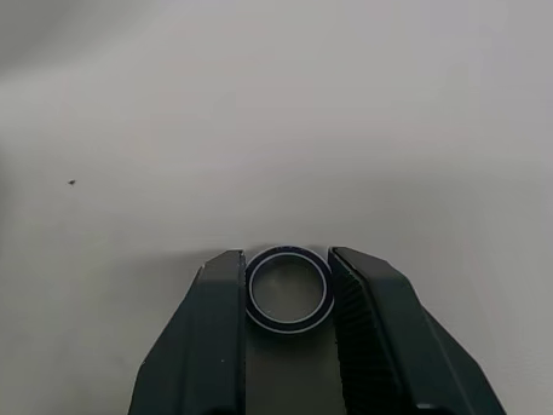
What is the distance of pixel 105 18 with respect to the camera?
14.1 cm

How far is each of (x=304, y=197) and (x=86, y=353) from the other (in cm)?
5.7

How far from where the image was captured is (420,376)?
6.4 centimetres

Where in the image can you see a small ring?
(289, 288)

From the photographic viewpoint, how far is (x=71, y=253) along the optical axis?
0.10 m

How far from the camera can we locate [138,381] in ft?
0.20

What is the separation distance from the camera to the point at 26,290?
0.313 feet

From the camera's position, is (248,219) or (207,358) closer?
(207,358)

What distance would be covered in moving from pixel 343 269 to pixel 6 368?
67 mm

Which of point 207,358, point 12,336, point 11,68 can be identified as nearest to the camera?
point 207,358

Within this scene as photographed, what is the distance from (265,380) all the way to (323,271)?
2.5 cm

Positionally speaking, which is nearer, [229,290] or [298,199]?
[229,290]

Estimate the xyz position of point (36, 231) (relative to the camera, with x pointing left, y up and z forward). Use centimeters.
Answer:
(5.4, -0.5, 10.2)

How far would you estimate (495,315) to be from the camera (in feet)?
0.32

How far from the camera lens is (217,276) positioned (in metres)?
0.08

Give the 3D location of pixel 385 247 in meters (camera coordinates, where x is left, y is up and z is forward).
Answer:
(-0.023, -0.009, 0.105)

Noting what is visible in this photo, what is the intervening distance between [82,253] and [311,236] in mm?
50

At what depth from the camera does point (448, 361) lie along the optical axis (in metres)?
0.07
